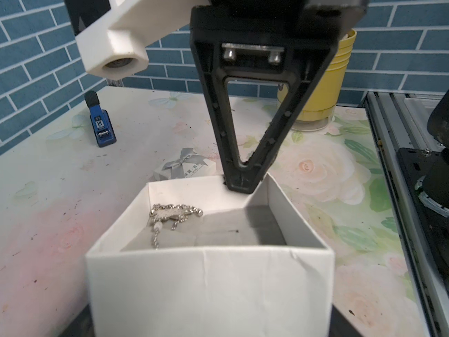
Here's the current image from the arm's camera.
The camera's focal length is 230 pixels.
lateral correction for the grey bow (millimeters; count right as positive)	-32
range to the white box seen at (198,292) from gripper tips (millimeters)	39
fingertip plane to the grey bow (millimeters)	274
